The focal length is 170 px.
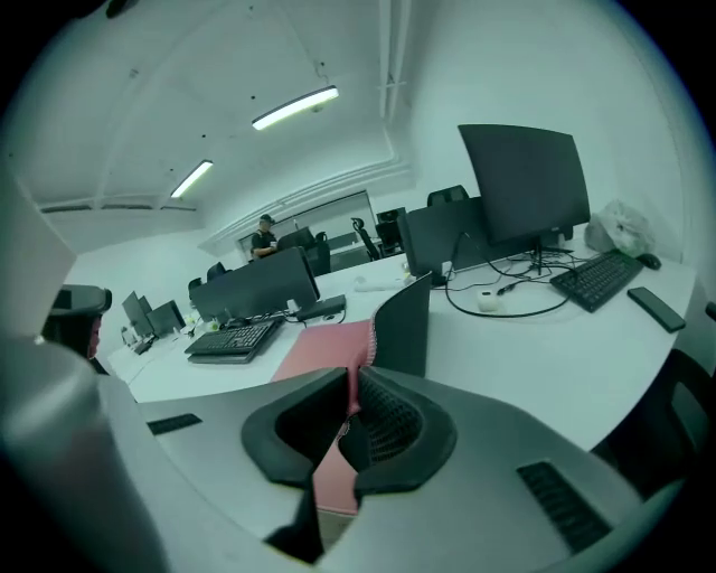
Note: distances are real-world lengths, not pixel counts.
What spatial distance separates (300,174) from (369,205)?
1579 mm

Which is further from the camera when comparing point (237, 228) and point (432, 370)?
point (237, 228)

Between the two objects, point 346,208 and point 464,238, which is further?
point 346,208

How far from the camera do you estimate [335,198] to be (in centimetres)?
341.8

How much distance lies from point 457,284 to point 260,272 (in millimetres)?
737

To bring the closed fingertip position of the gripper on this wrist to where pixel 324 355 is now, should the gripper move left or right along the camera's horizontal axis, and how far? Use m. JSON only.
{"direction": "left", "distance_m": 0.064}

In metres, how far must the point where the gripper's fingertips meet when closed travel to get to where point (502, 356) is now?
0.280

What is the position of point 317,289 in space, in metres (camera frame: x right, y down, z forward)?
(-0.160, 0.025, 0.685)

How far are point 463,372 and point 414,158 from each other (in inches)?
142.46

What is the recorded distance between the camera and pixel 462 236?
20.04 inches

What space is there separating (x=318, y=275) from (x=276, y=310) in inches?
27.66

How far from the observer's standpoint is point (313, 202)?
345.2 centimetres

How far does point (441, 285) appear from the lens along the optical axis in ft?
1.691

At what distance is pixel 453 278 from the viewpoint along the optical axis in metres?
0.527

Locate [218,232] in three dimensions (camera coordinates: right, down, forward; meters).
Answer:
(-3.168, -1.180, 3.186)

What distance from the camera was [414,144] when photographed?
241.0 cm

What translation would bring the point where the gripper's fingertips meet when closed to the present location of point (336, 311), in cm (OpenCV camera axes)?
(-6.1, 4.5, 46.6)

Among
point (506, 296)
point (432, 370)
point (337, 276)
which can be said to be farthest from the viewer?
point (337, 276)

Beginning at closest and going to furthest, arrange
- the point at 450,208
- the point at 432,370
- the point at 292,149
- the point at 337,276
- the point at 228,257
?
the point at 432,370 < the point at 450,208 < the point at 337,276 < the point at 292,149 < the point at 228,257

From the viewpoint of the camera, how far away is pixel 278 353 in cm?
42.5

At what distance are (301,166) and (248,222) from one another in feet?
5.436

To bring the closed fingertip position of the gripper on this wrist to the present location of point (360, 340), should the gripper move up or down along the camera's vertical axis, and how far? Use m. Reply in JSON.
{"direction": "down", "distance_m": 0.083}

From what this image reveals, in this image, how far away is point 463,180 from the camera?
1.554 meters

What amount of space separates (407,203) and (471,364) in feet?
11.690

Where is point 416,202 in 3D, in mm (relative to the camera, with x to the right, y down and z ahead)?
(1239, -1663, 3154)

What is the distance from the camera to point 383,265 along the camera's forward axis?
39.59 inches

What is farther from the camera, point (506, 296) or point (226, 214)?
point (226, 214)
